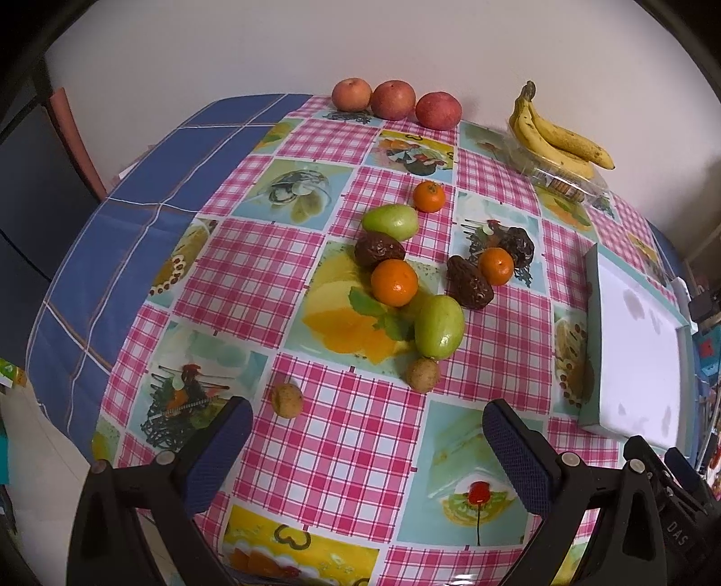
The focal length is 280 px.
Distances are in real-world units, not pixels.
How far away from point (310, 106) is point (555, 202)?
1.492ft

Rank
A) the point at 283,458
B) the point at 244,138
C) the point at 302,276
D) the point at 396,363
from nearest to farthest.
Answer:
1. the point at 283,458
2. the point at 396,363
3. the point at 302,276
4. the point at 244,138

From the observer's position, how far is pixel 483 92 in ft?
1.24

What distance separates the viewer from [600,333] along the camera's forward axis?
0.20m

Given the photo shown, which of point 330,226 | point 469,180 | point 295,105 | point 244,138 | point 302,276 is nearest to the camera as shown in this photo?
point 302,276

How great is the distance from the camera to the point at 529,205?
307mm

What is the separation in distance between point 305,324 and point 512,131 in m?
0.40

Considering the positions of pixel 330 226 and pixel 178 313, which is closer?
pixel 178 313

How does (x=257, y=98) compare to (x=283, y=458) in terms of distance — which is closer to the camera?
(x=283, y=458)

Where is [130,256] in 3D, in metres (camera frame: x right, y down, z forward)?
(-0.287, -0.054, 0.257)

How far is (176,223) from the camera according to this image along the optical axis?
280 mm

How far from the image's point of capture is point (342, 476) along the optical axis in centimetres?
16.3

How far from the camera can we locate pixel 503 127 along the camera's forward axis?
42.0cm

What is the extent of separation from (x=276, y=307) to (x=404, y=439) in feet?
0.49

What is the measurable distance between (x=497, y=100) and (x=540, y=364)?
1.546ft

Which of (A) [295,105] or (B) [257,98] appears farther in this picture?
(B) [257,98]

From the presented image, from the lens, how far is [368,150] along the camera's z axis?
0.34 metres

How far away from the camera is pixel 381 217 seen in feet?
0.80

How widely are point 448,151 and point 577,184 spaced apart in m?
0.21

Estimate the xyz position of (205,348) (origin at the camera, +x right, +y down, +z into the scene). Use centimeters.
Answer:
(-13.4, 4.5, 20.8)

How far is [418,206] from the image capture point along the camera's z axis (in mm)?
284

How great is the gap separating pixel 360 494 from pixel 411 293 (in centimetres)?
15.7

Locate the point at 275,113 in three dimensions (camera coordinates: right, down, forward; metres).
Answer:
(-0.157, -0.339, 0.423)
